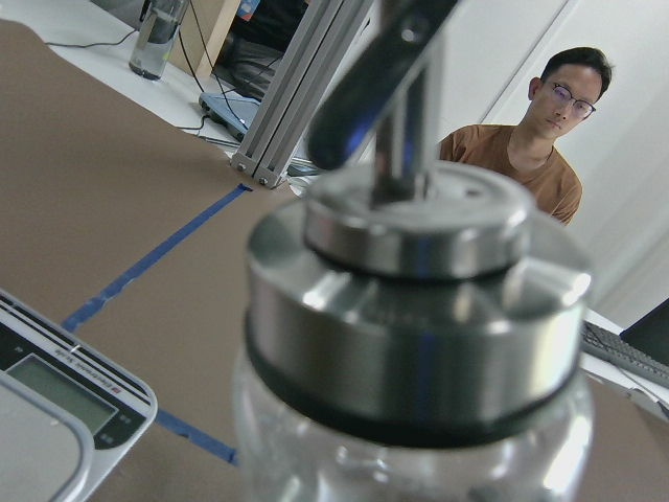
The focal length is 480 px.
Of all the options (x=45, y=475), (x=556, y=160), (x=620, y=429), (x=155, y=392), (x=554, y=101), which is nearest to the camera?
(x=45, y=475)

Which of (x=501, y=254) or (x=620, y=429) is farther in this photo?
(x=620, y=429)

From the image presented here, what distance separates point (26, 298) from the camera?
304 millimetres

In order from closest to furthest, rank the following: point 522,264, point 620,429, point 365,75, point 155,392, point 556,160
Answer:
point 365,75, point 522,264, point 155,392, point 620,429, point 556,160

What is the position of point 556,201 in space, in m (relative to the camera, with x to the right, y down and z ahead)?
(0.678, -0.148, 1.485)

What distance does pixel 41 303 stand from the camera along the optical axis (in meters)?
0.306

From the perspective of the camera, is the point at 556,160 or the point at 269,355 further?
the point at 556,160

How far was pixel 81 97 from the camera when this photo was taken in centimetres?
56.7

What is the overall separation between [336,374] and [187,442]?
12.6 cm

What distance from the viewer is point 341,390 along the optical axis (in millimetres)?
209

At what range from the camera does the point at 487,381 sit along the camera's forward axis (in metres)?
0.222

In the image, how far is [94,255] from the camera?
367 mm

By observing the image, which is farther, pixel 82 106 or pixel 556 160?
pixel 556 160

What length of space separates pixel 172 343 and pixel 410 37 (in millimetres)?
257

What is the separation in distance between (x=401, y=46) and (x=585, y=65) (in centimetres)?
144.2

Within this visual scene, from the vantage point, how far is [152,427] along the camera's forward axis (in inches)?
10.89

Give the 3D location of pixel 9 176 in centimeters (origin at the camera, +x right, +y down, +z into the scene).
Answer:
(-26.4, -5.9, 39.0)

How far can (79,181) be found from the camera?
0.433m

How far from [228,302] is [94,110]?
32.0 centimetres

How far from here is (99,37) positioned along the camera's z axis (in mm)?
1096

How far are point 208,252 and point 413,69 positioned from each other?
1.035 ft

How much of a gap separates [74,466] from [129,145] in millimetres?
403

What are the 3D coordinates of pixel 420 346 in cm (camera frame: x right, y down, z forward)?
(3.5, 4.0, 19.8)
